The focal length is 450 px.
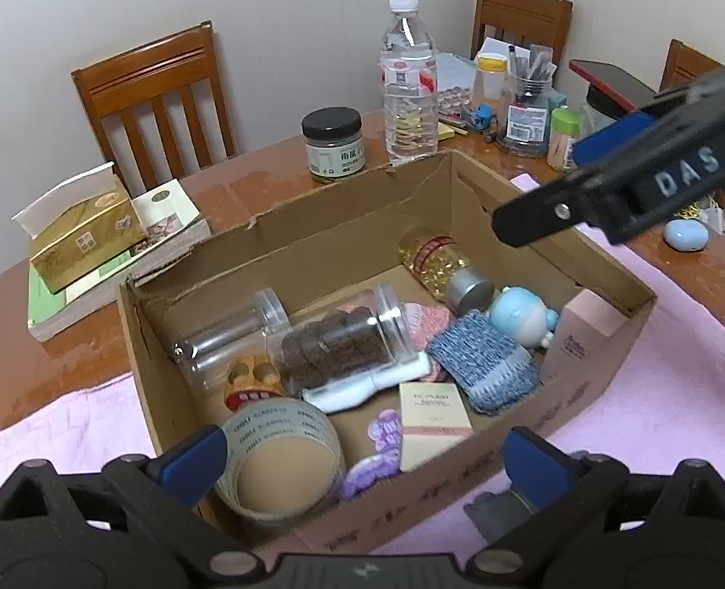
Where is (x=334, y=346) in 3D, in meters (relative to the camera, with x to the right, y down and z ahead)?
(-0.018, 0.033, 0.285)

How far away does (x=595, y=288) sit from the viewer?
0.924 ft

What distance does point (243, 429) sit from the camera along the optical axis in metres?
0.280

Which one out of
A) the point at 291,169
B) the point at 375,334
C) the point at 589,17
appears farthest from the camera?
the point at 589,17

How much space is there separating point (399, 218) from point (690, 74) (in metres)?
0.951

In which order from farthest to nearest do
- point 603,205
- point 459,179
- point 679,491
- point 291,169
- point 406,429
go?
point 291,169, point 459,179, point 406,429, point 603,205, point 679,491

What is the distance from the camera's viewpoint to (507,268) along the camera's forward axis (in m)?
0.371

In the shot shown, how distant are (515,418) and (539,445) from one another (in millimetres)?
98

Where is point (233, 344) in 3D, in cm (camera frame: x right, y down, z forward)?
(-9.6, 3.6, 32.5)

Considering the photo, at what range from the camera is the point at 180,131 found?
1.122m

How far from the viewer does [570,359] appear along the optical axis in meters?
0.283

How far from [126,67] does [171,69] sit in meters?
0.120

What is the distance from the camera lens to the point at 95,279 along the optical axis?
430 millimetres

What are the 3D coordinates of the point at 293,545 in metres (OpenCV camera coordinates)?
(-0.031, 0.109, 0.174)

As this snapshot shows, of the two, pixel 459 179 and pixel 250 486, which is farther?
pixel 459 179

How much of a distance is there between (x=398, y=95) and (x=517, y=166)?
18.6 cm

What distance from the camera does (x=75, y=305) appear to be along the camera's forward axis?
0.410 m

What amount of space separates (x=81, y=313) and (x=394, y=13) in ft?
1.543

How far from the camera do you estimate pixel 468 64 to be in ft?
3.926

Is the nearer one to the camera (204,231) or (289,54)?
(204,231)

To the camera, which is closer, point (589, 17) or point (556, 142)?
point (556, 142)

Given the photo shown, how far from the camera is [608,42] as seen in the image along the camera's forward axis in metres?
0.963

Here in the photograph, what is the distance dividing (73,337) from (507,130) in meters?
0.582
